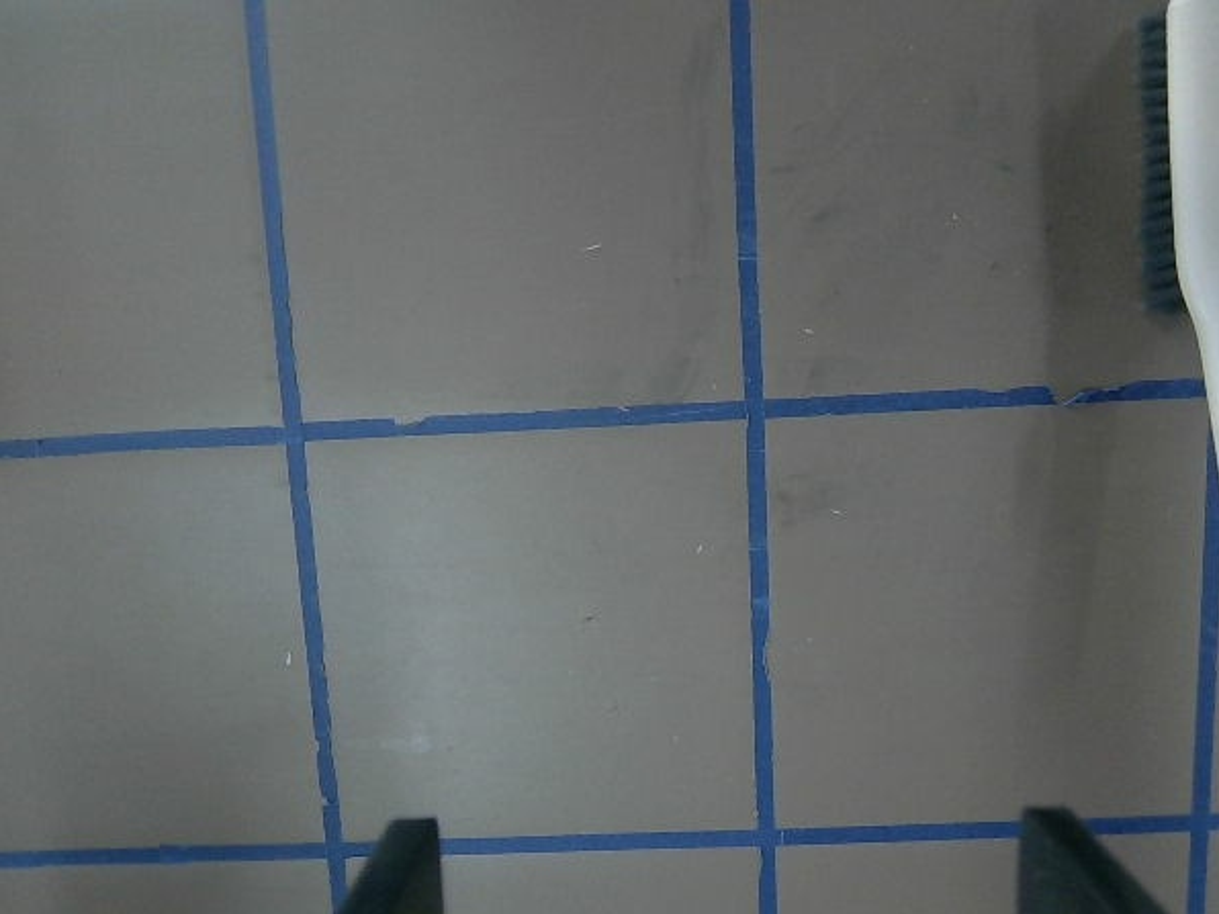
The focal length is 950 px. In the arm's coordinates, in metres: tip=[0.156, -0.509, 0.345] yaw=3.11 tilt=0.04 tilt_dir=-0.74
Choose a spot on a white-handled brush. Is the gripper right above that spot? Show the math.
White-handled brush: pixel (1203, 86)
Spot straight below the gripper: (700, 549)
Offset right in the picture ≈ 0.221 m
Offset up in the picture ≈ 0.209 m
Picture right, in the arm's axes = (cos(yaw), sin(yaw)) = (cos(3.11), sin(3.11)) = (-1.000, 0.032)
Picture up, in the arm's axes = (-sin(yaw), cos(yaw)) = (-0.032, -1.000)
Move = offset right × picture right + offset up × picture up = 0.221 × (-1.000, 0.032) + 0.209 × (-0.032, -1.000) = (-0.228, -0.202) m
New position = tip + move = (0.156, -0.509) + (-0.228, -0.202) = (-0.072, -0.711) m
Distance to move = √((-0.228)² + (-0.202)²) = 0.305 m
Lined up (within 0.02 m)? 0.305 ≥ 0.02, so no
